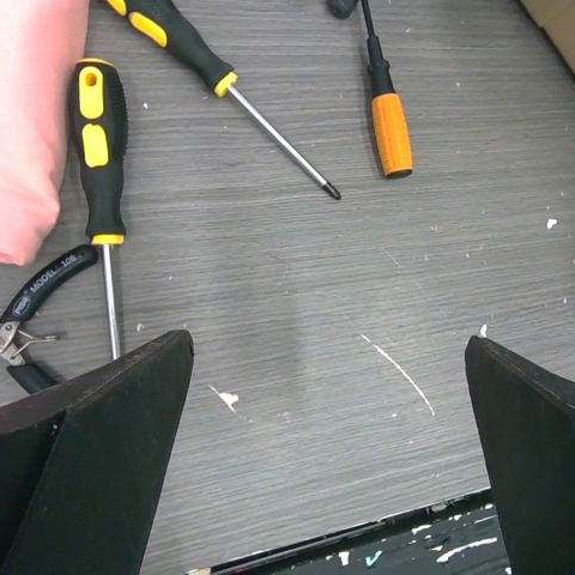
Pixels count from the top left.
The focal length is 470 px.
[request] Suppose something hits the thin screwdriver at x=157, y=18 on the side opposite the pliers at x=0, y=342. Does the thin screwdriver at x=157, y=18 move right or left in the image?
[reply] Left.
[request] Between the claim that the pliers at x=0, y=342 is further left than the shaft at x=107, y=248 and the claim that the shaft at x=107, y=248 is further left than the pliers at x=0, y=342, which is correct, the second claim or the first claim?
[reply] The first claim.
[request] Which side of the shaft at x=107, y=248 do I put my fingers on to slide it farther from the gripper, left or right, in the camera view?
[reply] Right.
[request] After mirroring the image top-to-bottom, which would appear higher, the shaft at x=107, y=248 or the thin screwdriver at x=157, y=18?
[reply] The shaft.
